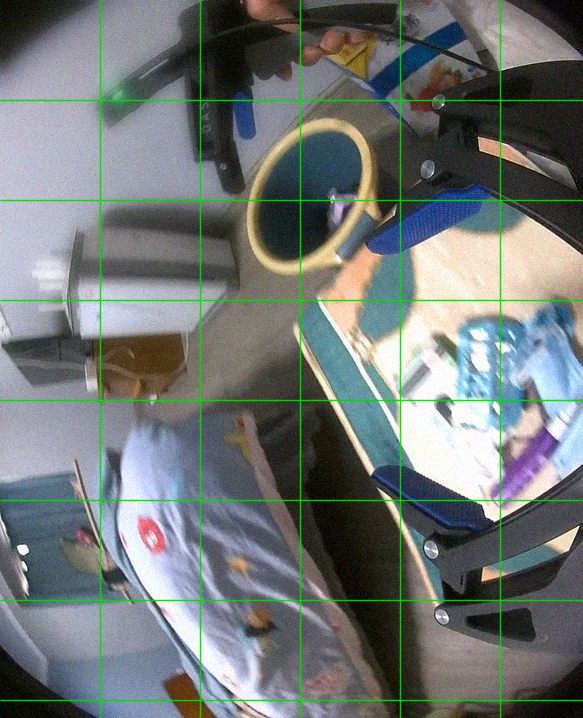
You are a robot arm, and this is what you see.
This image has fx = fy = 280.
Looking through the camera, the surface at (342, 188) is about fifty centimetres away.
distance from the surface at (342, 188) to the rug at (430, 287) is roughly thirty-six centimetres
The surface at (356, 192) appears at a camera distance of fifty centimetres.
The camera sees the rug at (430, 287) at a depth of twenty-seven centimetres.
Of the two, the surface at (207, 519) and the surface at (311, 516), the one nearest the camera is the surface at (207, 519).
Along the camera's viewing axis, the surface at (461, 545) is five centimetres out.
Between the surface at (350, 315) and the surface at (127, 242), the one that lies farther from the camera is the surface at (127, 242).
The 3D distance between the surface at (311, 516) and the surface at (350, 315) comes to forty-four centimetres.
